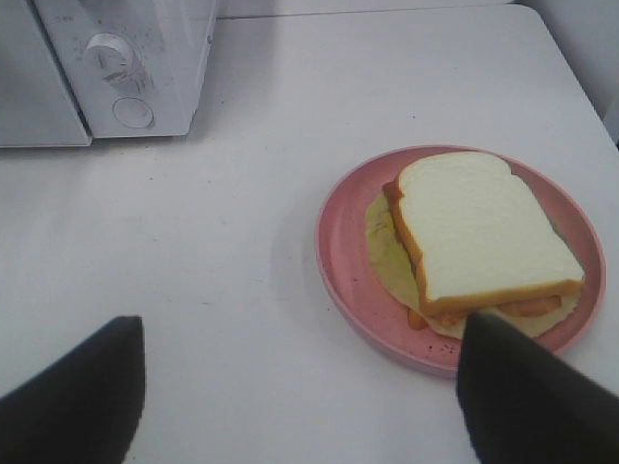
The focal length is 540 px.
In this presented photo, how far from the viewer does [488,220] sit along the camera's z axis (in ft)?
1.299

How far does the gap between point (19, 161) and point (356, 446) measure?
16.43 inches

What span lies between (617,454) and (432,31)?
650mm

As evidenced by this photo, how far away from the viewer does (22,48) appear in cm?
44.9

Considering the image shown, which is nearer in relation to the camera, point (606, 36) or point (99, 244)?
point (99, 244)

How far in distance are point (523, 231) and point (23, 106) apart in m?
0.442

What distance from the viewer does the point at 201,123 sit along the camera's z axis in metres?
0.559

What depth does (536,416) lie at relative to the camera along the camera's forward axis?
0.294 feet

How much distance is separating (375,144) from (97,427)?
0.461 m

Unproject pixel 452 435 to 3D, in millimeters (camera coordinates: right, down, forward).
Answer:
(91, 129, 355)

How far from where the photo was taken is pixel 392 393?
37.3 centimetres

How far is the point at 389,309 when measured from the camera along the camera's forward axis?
1.340ft

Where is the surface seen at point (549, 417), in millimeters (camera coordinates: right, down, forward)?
(37, 28, 86)

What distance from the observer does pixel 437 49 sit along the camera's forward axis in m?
0.626

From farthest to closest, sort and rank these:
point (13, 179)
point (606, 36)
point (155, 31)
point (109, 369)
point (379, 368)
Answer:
point (606, 36), point (13, 179), point (155, 31), point (379, 368), point (109, 369)

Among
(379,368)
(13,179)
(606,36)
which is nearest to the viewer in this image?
(379,368)

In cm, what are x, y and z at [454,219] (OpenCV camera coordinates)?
(10.6, -0.9, 39.8)

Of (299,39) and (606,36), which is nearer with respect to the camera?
(606,36)

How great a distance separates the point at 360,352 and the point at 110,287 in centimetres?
20.4

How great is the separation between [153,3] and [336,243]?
0.775 feet

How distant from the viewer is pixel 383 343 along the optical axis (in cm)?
37.4

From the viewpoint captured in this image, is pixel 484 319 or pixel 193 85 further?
pixel 193 85

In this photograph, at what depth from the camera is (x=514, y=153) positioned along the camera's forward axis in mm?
515
